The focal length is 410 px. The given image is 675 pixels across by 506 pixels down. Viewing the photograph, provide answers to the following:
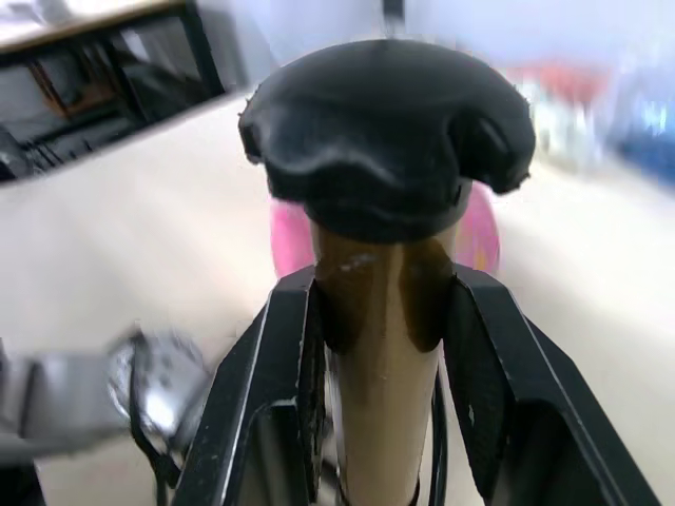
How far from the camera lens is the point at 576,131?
483 mm

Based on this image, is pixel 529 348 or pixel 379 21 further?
pixel 379 21

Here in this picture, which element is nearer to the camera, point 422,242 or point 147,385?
point 422,242

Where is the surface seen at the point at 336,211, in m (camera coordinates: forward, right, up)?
(0.063, 0.000, 0.006)

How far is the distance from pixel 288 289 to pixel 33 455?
28.1cm

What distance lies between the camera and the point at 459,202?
0.215 feet

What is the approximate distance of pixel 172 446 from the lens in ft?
0.783

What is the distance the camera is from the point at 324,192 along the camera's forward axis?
6.0 cm

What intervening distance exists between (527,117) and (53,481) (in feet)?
1.282

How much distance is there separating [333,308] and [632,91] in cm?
58.8

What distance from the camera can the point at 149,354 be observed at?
10.42 inches

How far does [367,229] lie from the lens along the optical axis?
64 mm

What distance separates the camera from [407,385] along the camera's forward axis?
3.63 inches

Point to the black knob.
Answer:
(385, 132)

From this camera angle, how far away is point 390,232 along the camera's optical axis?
65mm

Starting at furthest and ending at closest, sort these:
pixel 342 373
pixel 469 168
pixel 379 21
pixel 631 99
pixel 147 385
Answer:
pixel 379 21
pixel 631 99
pixel 147 385
pixel 342 373
pixel 469 168

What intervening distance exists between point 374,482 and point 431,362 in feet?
0.149

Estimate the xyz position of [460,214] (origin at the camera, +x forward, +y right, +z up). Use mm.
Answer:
(69, 21, 6)
